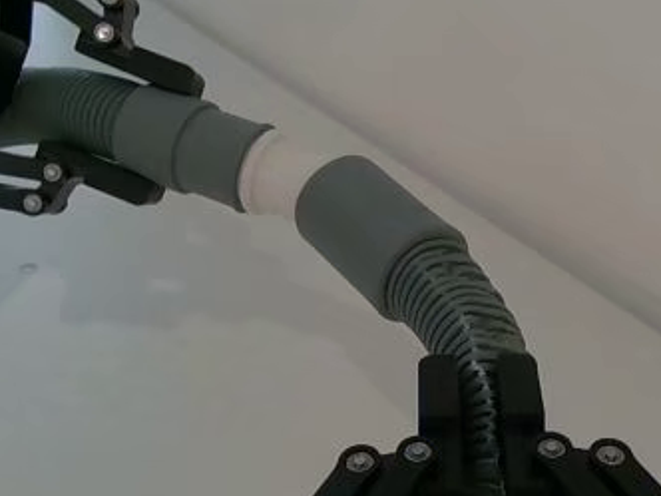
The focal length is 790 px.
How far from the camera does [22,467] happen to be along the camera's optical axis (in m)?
0.332

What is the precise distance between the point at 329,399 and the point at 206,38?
1.259 feet

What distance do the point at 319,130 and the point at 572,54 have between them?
0.206 metres

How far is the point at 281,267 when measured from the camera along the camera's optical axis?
1.397 ft

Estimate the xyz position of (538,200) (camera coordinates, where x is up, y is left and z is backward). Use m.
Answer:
(0.029, -0.124, -0.456)

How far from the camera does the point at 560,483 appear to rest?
0.451 feet

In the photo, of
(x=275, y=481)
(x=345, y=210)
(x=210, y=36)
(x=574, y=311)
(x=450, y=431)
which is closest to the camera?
(x=450, y=431)

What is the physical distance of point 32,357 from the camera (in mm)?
376

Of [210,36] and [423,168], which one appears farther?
[210,36]

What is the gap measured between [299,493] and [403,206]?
6.85 inches

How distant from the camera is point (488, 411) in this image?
155 mm

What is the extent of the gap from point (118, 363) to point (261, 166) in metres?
0.193

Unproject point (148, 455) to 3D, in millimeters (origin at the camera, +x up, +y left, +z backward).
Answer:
(-87, 75, -336)

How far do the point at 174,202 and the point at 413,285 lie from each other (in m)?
0.306

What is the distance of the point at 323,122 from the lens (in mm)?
560

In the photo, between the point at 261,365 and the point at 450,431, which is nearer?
the point at 450,431

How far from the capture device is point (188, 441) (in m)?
0.341

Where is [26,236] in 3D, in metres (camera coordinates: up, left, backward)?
(0.006, 0.158, -0.440)

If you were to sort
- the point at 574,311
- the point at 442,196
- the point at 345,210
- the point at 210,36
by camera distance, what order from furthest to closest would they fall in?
the point at 210,36 > the point at 442,196 > the point at 574,311 > the point at 345,210

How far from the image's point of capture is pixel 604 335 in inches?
15.51

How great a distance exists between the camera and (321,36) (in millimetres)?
548

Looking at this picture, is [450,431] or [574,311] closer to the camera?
[450,431]

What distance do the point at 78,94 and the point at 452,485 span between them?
0.157 metres
